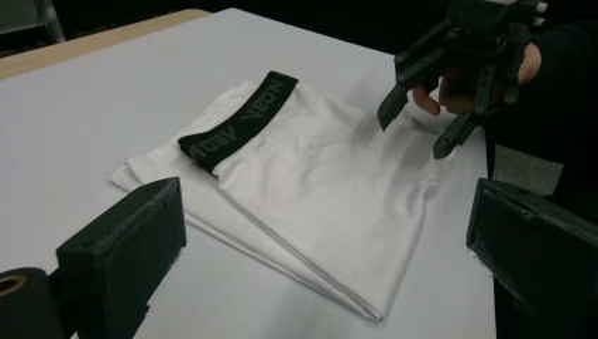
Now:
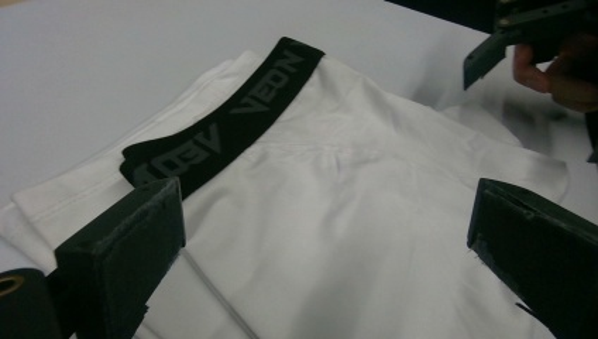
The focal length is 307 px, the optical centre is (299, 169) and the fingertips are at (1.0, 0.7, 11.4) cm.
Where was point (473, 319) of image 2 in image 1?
[388, 222]
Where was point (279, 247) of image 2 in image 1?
[275, 188]
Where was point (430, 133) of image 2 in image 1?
[368, 126]
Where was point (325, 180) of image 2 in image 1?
[301, 154]
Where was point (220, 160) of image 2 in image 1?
[236, 144]
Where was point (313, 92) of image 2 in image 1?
[292, 105]
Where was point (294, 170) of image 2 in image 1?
[282, 149]
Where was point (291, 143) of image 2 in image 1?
[279, 135]
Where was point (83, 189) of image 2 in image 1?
[158, 160]
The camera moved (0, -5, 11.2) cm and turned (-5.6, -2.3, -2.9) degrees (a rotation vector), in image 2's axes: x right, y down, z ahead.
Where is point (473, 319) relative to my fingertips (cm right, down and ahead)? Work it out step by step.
Same point in image 1: (388, 222)
Lens distortion: small
Without the rotation = (388, 222) rotated by (5.6, 2.3, 2.9) degrees = (398, 197)
Disparity in y = 197 - 319 = -122 px
Pixels from centre = 197 - 169 = 28 px
Depth = (focal length · move down - pixels from centre · move ahead) / disparity = (307 · (-5) - 28 · 11.2) / (-122) = (-1535 - 313.6) / (-122) = -1848.6 / (-122) = 15.2 cm
Right of the camera = (x - centre x) · depth / focal length = (473 - 299) · 15.2 / 307 = 8.6 cm
Down from the camera = (y - centre y) · depth / focal length = (319 - 169) · 15.2 / 307 = 7.4 cm
Offset = (right, down, depth) - fingertips = (8.6, 7.4, 15.2) - (1.0, 0.7, 11.4) = (7.6, 6.7, 3.8) cm
Would the fingertips close on that exact spot? no
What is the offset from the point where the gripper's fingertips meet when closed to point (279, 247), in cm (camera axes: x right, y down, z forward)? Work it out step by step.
Same point in image 1: (275, 188)
Lens distortion: small
Without the rotation = (275, 188) rotated by (5.6, 2.3, 2.9) degrees = (287, 157)
Disparity in y = 157 - 247 = -90 px
Pixels from centre = 157 - 169 = -12 px
Depth = (focal length · move down - pixels from centre · move ahead) / disparity = (307 · (-5) - (-12) · 11.2) / (-90) = (-1535 - (-134.4)) / (-90) = -1400.6 / (-90) = 15.6 cm
Right of the camera = (x - centre x) · depth / focal length = (279 - 299) · 15.6 / 307 = -1.0 cm
Down from the camera = (y - centre y) · depth / focal length = (247 - 169) · 15.6 / 307 = 4.0 cm
Offset = (right, down, depth) - fingertips = (-1.0, 4.0, 15.6) - (1.0, 0.7, 11.4) = (-2.0, 3.3, 4.2) cm
Would the fingertips close on that exact spot? no
